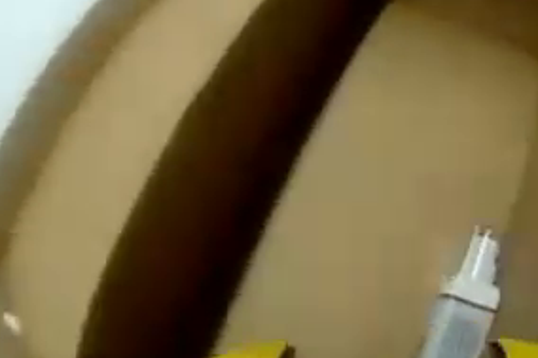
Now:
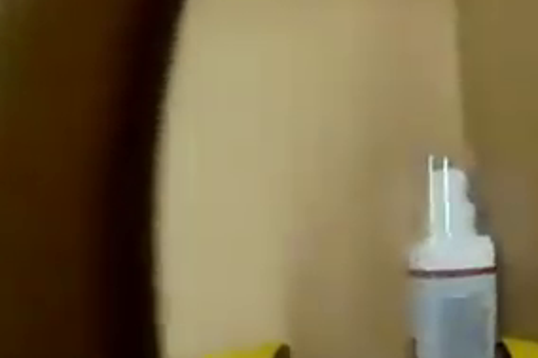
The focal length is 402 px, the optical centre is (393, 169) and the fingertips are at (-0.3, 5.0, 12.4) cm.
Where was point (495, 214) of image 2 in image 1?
[507, 274]
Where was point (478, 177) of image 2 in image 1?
[505, 248]
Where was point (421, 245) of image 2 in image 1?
[452, 278]
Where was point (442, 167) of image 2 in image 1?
[483, 235]
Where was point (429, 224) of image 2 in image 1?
[461, 267]
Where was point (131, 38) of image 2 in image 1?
[305, 76]
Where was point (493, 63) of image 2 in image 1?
out of view
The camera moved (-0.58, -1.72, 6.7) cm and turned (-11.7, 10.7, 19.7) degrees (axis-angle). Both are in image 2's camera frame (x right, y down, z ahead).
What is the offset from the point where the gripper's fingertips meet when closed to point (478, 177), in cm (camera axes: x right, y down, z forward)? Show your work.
Same point in image 1: (505, 248)
Lens distortion: too large to triangulate
Depth: about 15.2 cm
Right of the camera = (x - centre x) * depth / focal length = (478 - 393) * 15.2 / 402 = 3.2 cm
Down from the camera = (y - centre y) * depth / focal length = (177 - 169) * 15.2 / 402 = 0.3 cm
From the fingertips = (right, down, depth) - fingertips = (3.2, 0.3, 15.2) - (-0.3, 5.0, 12.4) = (3.5, -4.7, 2.8) cm
If I closed now, would that point be between the fingertips? no
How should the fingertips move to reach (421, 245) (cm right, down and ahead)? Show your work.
Same point in image 1: (452, 278)
Lens distortion: small
Corrected for the turn = (452, 278) rotated by (11.7, -10.7, -19.7) degrees = (395, 181)
Shift in y = 181 - 245 = -64 px
Pixels from centre = 181 - 169 = 12 px
Depth = (focal length * move down - pixels from centre * move ahead) / shift = (402 * (-1.72) - 12 * 6.7) / (-64) = (-691.44 - 80.4) / (-64) = -771.84 / (-64) = 12.1 cm
Right of the camera = (x - centre x) * depth / focal length = (421 - 393) * 12.1 / 402 = 0.8 cm
Down from the camera = (y - centre y) * depth / focal length = (245 - 169) * 12.1 / 402 = 2.3 cm
From the fingertips = (right, down, depth) - fingertips = (0.8, 2.3, 12.1) - (-0.3, 5.0, 12.4) = (1.1, -2.7, -0.3) cm
If I closed now, would that point be between the fingertips? no
